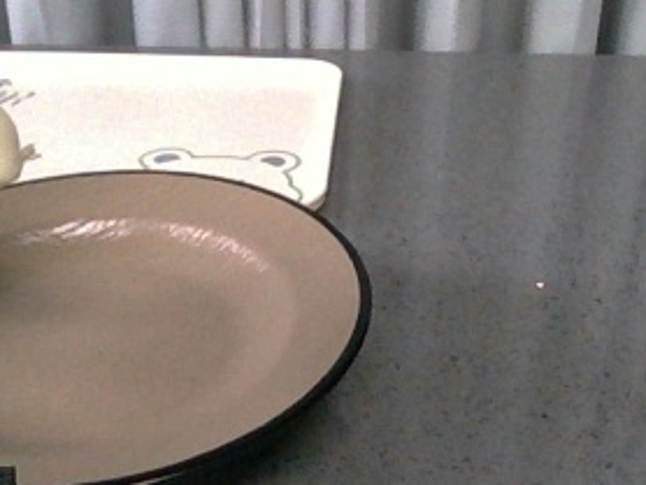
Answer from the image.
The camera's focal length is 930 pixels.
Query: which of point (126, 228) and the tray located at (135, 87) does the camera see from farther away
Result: The tray located at (135, 87)
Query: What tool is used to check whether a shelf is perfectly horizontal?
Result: A spirit level
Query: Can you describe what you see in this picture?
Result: A shallow round beige dish with a black rim sits on a speckled grey surface near a white tray with a cartoon animal drawing, with pale grey curtains behind.
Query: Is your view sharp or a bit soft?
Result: A bit soft and grainy
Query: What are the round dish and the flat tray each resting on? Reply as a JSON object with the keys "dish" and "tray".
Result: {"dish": "speckled grey surface", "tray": "speckled grey surface"}
